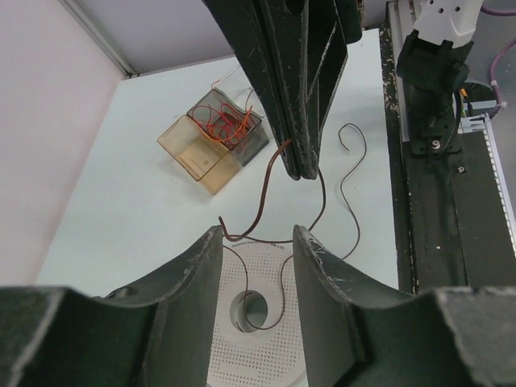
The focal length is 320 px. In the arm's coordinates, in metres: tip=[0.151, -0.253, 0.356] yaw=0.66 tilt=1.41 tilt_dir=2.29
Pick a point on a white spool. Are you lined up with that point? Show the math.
White spool: at (259, 358)
Spot straight below the gripper: (341, 327)
Gap right in the image: about -0.098 m
Gap up in the image: about -0.039 m
Image right, in the arm's axes = (cos(yaw), sin(yaw)) = (cos(0.66), sin(0.66)) = (0.790, 0.613)
Image up, in the arm's axes = (-sin(yaw), cos(yaw)) = (-0.613, 0.790)
Move = gap right * image right + gap up * image up = -0.098 * (0.790, 0.613) + (-0.039) * (-0.613, 0.790) = (-0.054, -0.091) m
Target = tip + move = (0.151, -0.253) + (-0.054, -0.091) = (0.097, -0.344) m
Distance to move = sqrt((-0.054)^2 + (-0.091)^2) = 0.106 m
Lined up (within 0.02 m)? 0.106 >= 0.02, so no
